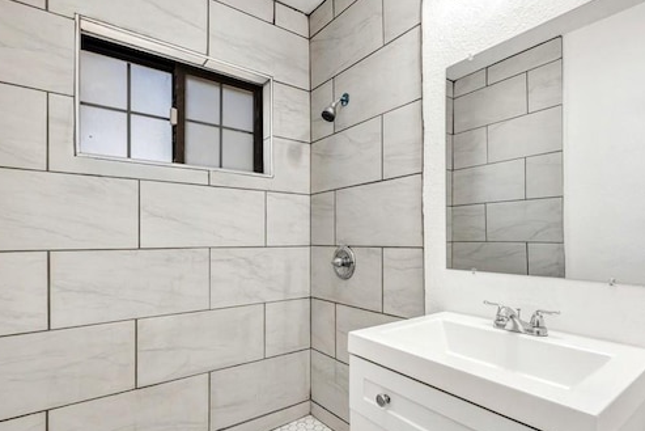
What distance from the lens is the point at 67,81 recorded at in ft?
5.00

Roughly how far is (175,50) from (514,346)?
1872 millimetres

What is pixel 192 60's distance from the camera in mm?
1885

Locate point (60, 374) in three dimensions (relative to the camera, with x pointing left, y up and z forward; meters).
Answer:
(1.02, -0.62, 1.45)

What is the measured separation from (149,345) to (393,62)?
166 cm

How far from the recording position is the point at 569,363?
94 cm

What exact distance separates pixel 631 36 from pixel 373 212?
1.07m

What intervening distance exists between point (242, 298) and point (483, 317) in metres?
1.17

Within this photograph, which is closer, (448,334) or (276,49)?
(448,334)

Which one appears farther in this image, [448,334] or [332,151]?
[332,151]

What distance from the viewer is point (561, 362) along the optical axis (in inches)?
37.7

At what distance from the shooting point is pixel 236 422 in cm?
183

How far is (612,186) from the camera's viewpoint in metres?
0.99

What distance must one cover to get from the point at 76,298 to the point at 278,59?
153 centimetres

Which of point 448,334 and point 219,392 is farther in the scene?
point 219,392

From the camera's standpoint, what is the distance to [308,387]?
2094 mm

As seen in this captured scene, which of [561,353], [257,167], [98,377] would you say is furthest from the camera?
[257,167]

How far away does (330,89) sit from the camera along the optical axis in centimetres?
203

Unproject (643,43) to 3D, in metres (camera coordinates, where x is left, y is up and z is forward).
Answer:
(-0.85, 0.45, 0.95)

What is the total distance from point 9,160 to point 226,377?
1281 mm

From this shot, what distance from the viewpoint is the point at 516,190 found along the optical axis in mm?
1230

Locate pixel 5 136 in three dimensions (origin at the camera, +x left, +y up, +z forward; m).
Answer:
(1.15, 0.28, 1.41)

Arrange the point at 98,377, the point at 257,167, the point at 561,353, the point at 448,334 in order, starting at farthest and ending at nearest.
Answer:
the point at 257,167
the point at 98,377
the point at 448,334
the point at 561,353
